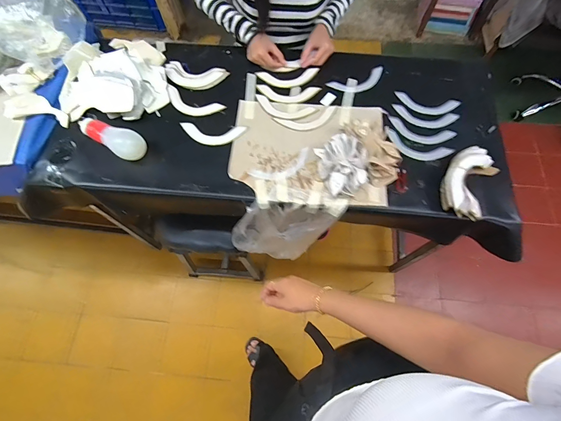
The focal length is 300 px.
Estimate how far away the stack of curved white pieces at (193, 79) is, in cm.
85.6
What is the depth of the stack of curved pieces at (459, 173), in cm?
71.0
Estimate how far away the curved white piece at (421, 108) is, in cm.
82.4
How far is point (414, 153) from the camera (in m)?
0.758
